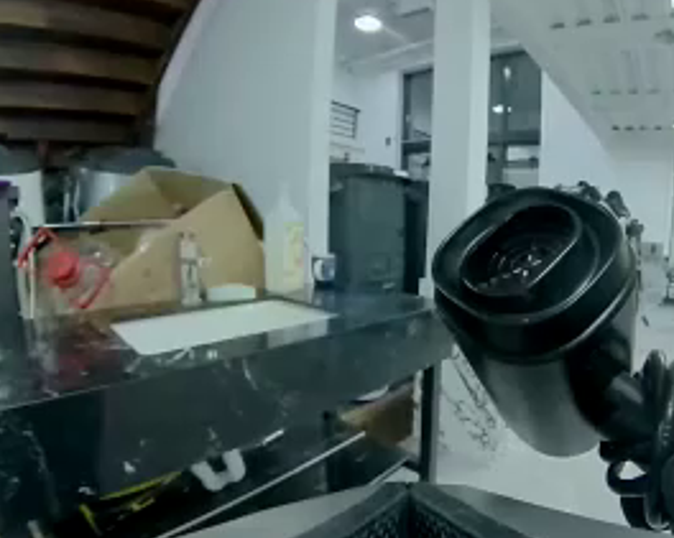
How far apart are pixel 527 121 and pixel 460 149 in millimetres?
4248

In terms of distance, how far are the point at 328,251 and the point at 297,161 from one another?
414 millimetres

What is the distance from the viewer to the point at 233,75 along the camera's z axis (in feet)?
6.031

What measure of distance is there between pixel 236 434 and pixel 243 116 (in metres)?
1.591

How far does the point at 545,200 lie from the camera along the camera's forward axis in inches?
4.65

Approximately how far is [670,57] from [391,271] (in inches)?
137.98

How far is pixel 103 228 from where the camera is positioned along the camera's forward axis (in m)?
1.140

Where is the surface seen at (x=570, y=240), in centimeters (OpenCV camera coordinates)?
(7.0, -0.9, 10.3)

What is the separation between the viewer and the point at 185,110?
226.0 centimetres

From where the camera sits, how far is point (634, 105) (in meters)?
3.852

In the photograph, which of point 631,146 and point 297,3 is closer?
point 297,3

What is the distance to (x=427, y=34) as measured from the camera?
5.004 meters

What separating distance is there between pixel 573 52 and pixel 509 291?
4215mm

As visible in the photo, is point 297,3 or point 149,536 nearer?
point 149,536

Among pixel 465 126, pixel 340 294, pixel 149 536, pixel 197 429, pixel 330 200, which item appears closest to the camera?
pixel 197 429

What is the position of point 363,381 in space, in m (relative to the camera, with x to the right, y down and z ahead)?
(0.049, 0.220, 0.735)

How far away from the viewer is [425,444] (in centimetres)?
101.6

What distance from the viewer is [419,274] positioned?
2182 mm

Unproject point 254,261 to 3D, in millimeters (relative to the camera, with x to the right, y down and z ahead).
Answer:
(-236, -22, 1103)

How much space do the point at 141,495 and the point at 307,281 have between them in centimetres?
73.8

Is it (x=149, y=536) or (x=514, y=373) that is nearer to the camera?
(x=514, y=373)

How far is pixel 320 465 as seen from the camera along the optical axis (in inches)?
41.22

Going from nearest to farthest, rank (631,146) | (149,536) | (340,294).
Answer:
(149,536) < (340,294) < (631,146)
